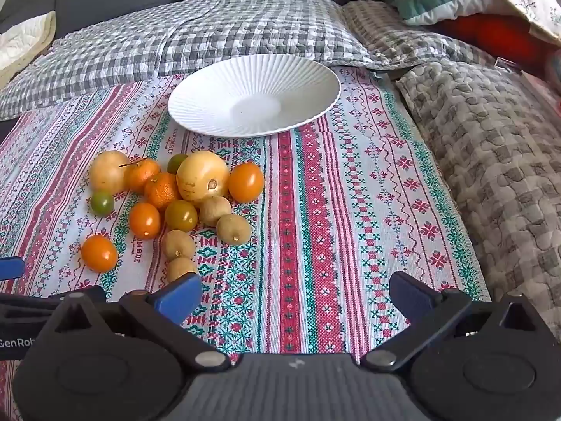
Would turning the camera right reduce the error in centring the patterned cloth located at (536, 219)?
Answer:
Yes
If you read the photo like a line of English text, does the patterned cloth located at (536, 219) come before or after the middle?
Answer:
After
